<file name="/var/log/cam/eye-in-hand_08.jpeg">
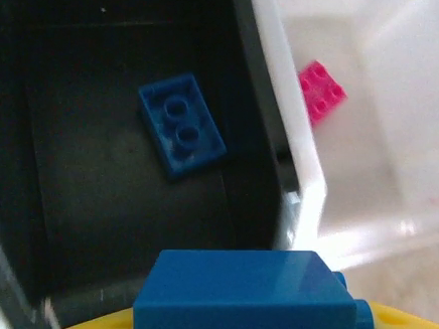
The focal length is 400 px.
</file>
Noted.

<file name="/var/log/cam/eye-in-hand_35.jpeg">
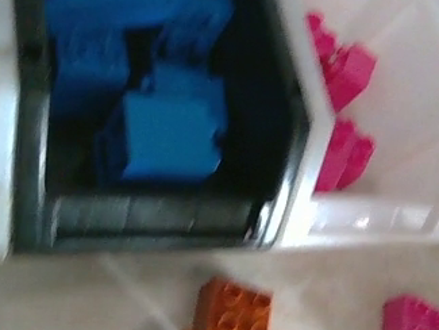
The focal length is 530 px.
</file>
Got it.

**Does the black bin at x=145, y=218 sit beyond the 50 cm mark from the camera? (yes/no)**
no

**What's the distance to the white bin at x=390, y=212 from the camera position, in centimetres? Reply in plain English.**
From the viewpoint of this photo, the white bin at x=390, y=212 is 28.7 cm away.

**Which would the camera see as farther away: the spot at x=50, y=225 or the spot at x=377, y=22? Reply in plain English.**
Of the spot at x=50, y=225 and the spot at x=377, y=22, the one farther from the camera is the spot at x=377, y=22.

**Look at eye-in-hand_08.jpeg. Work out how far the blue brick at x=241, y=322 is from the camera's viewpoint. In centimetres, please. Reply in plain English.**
The range from the camera to the blue brick at x=241, y=322 is 6.0 cm.

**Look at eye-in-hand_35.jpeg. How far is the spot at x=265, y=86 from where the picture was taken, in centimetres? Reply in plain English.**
The spot at x=265, y=86 appears at a camera distance of 25.4 cm.

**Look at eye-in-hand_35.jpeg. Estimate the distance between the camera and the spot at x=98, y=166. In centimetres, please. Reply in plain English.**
From the lens, the spot at x=98, y=166 is about 24.2 cm away.

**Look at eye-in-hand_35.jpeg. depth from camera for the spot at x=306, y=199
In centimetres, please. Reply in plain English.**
Along the camera's viewing axis, the spot at x=306, y=199 is 25.2 cm out.

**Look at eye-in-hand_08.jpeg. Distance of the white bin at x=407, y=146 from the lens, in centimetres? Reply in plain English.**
Judging by eye, the white bin at x=407, y=146 is 25.3 cm from the camera.

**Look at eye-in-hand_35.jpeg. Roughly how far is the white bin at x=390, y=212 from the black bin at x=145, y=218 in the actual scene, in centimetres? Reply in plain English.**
As the crow flies, the white bin at x=390, y=212 to the black bin at x=145, y=218 is 14.0 cm.

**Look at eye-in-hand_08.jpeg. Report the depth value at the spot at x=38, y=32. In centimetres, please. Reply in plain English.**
The spot at x=38, y=32 is at a depth of 23.2 cm.

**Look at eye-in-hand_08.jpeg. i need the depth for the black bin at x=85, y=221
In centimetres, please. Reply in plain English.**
Judging by eye, the black bin at x=85, y=221 is 21.4 cm from the camera.

